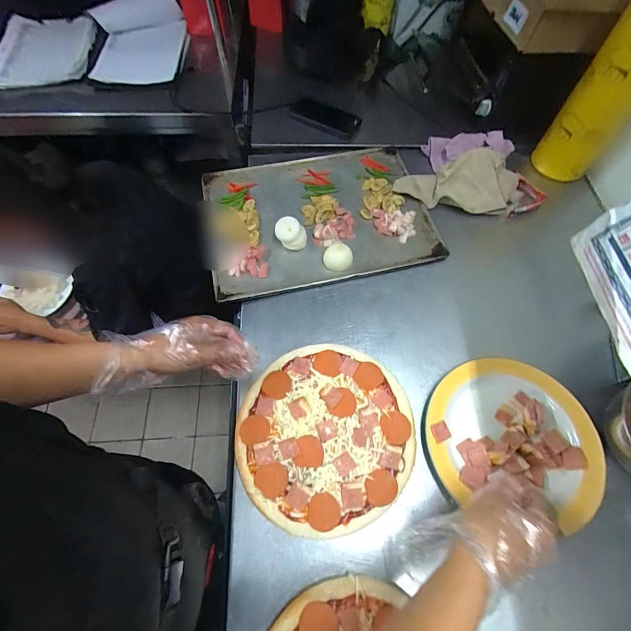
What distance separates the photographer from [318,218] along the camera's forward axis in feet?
2.243

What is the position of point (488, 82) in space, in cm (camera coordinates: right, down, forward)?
(44.7, -60.2, 85.1)

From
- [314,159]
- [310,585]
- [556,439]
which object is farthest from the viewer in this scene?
[314,159]

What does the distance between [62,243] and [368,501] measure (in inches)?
38.65

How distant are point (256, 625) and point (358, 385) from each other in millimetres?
328

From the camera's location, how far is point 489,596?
31.2 cm

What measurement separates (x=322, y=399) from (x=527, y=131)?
82.5cm

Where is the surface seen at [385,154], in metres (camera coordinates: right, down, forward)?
(0.167, -0.385, 0.790)

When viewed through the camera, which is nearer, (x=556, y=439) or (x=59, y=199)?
(x=556, y=439)

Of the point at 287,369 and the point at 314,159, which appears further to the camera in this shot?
the point at 314,159

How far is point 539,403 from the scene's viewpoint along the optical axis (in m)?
0.505

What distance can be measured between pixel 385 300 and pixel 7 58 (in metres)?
1.350

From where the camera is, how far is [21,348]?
1.201 feet

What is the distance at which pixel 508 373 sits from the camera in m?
0.527

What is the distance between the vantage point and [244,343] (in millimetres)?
450

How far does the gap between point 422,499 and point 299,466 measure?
0.179 metres

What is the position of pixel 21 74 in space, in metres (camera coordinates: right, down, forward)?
(-0.869, -0.712, 0.976)

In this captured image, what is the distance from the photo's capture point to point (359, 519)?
44.5 centimetres

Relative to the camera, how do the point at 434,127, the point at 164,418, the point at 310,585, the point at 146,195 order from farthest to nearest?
1. the point at 164,418
2. the point at 434,127
3. the point at 146,195
4. the point at 310,585

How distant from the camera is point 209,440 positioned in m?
1.345

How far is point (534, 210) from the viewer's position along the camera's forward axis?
707mm

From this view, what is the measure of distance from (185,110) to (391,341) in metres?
0.809

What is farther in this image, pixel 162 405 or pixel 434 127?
pixel 162 405
